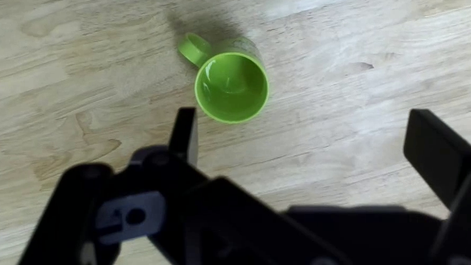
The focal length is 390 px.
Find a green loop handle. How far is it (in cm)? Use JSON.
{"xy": [194, 48], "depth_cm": 44.6}
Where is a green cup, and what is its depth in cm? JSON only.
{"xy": [232, 85], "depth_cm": 53.5}
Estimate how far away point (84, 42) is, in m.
0.52
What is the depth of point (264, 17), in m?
0.51
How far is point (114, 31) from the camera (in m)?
0.52
